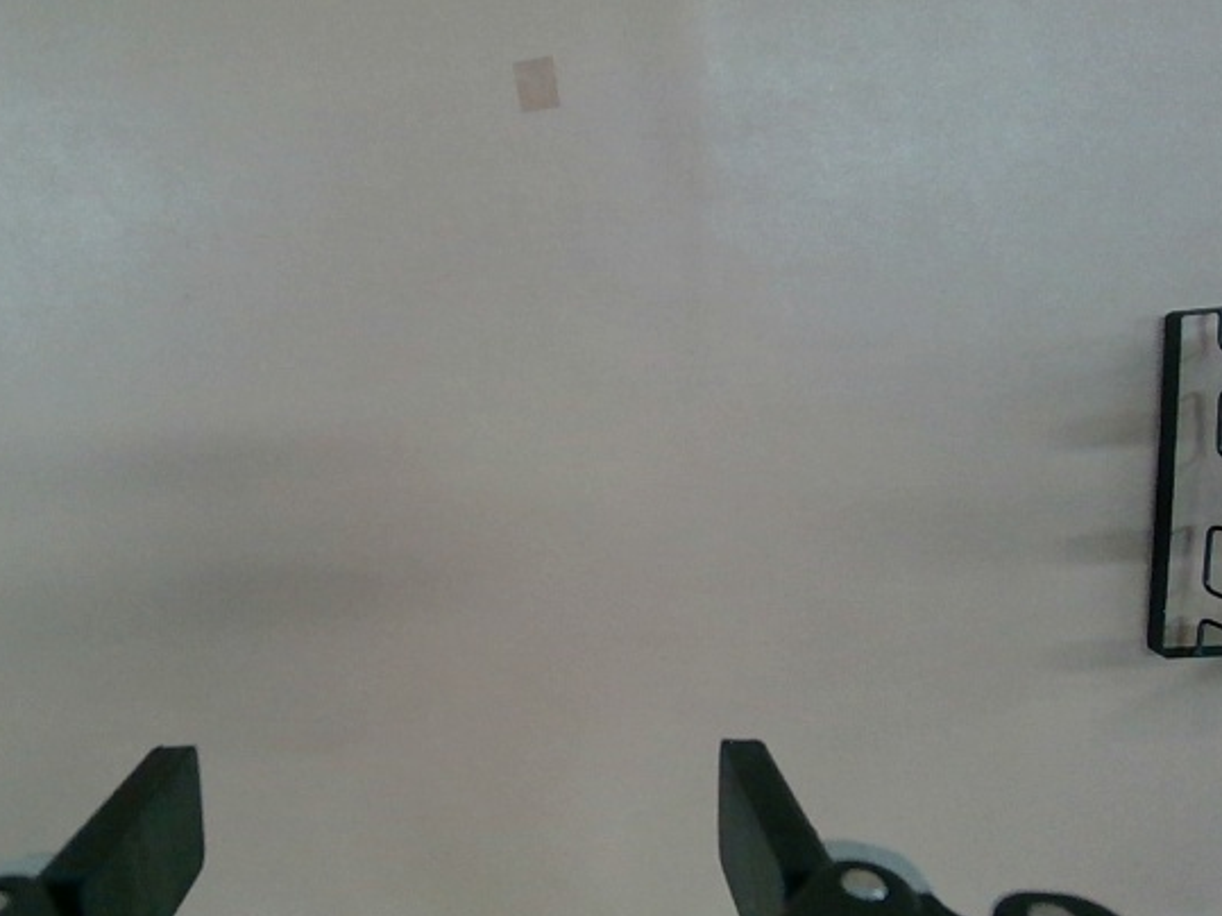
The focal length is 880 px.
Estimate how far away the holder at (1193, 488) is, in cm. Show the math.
Actual size: about 22.8 cm
Edge pixels: (1192, 309), (1192, 656)
Size in pixels = 656 - 309 = 347 px
Depth = focal length * actual size / size in pixels = 880 * 22.8 / 347 = 57.8 cm
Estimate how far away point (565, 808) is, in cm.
60.7
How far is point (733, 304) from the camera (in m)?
0.545
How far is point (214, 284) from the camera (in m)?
0.550
